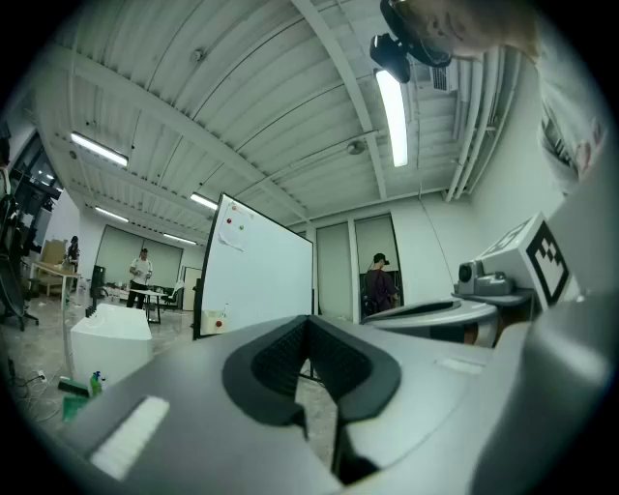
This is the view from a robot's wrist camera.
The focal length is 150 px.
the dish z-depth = Dish not visible
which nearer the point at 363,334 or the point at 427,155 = The point at 363,334
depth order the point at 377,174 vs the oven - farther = Not in this picture
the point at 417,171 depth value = 1.80 m
